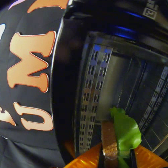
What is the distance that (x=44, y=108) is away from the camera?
65.0cm

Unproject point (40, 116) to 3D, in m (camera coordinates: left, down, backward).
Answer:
(0.313, 0.236, -0.682)

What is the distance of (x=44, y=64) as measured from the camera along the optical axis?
531 mm

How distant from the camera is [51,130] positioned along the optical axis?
2.461 feet

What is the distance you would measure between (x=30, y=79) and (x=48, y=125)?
39.6cm

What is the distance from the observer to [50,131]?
75.3 centimetres

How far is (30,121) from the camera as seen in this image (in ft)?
2.305

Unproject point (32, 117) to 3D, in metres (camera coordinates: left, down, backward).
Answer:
(0.379, 0.241, -0.684)

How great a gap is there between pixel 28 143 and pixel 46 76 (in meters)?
0.765

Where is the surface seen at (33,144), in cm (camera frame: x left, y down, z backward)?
(52.9, 59.4, -79.5)

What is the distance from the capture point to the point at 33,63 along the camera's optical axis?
52.6 cm

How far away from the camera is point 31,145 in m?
0.791

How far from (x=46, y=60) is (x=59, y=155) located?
86.7cm

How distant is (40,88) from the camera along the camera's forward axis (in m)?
0.590

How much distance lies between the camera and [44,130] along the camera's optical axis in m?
0.746
